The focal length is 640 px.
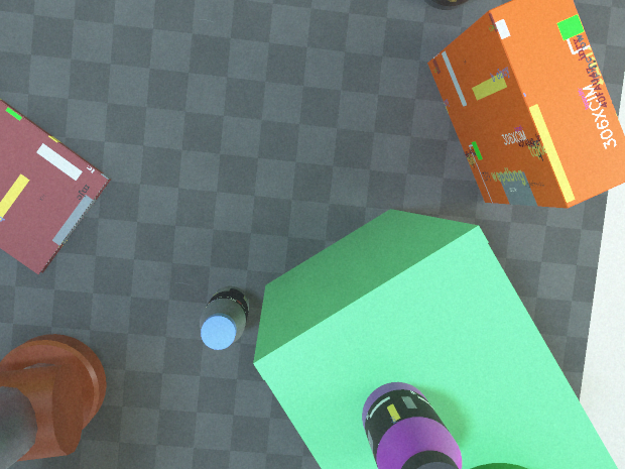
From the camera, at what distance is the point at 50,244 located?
666mm

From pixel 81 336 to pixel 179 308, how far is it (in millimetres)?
109

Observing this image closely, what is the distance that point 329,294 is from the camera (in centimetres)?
44.9

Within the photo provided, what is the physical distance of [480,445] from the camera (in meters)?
0.394

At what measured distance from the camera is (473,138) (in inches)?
25.34

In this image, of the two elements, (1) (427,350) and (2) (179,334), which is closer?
(1) (427,350)

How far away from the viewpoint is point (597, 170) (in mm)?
494

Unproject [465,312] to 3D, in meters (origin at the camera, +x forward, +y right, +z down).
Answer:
(0.388, 0.093, 0.047)

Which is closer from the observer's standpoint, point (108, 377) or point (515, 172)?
point (515, 172)

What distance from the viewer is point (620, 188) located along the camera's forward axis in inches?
55.05

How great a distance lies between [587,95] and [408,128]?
226 millimetres

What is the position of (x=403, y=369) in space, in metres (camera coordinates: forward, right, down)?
(0.388, 0.055, 0.082)

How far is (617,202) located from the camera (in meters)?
1.400

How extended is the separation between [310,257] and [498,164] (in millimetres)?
217

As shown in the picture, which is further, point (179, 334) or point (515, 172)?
point (179, 334)

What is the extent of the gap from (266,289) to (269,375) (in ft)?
0.890

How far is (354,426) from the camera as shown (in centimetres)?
38.9
